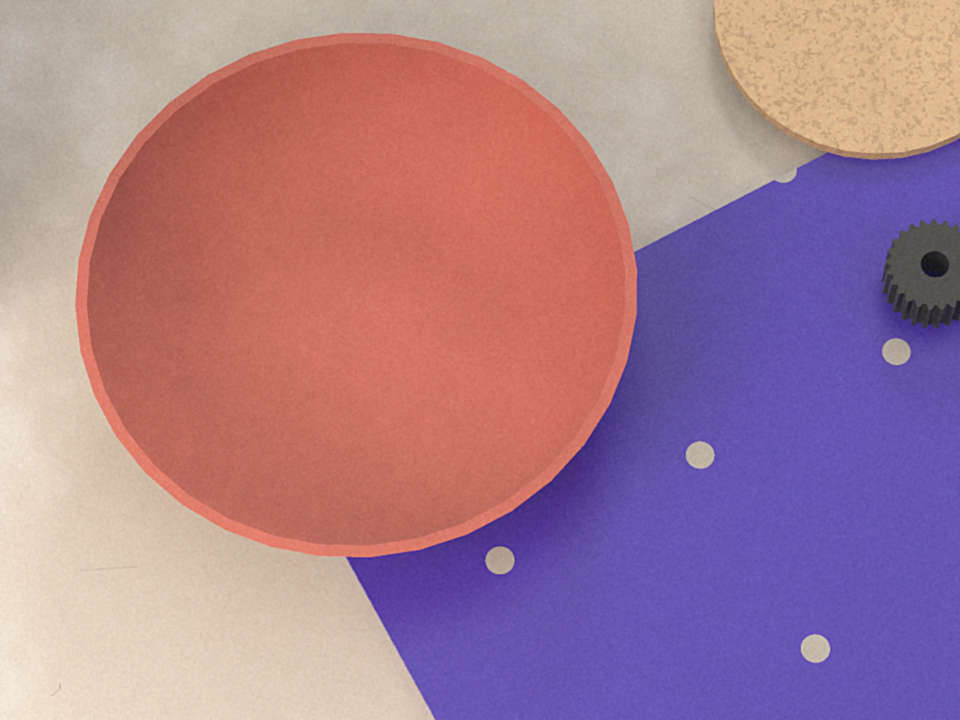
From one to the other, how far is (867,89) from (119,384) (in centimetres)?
21.9

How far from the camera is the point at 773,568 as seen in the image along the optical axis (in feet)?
2.88

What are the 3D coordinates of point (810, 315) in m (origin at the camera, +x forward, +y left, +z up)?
(0.900, -0.088, 0.012)

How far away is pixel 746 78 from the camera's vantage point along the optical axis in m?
0.92

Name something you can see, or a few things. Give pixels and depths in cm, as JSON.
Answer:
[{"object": "bowl", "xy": [356, 294], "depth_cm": 90.1}]

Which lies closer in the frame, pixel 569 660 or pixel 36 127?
pixel 569 660

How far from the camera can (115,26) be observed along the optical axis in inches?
36.89

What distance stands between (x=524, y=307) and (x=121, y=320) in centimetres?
10.6

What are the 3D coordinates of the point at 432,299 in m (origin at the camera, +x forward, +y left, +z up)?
(0.900, 0.013, 0.016)

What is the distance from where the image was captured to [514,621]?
2.864 ft

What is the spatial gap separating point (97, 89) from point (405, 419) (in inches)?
5.17

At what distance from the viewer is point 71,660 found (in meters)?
0.88

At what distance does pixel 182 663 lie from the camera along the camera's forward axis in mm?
874

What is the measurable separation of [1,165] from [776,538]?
0.23 meters

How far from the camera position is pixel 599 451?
88.8 cm

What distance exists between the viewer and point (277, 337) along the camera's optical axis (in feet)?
2.94
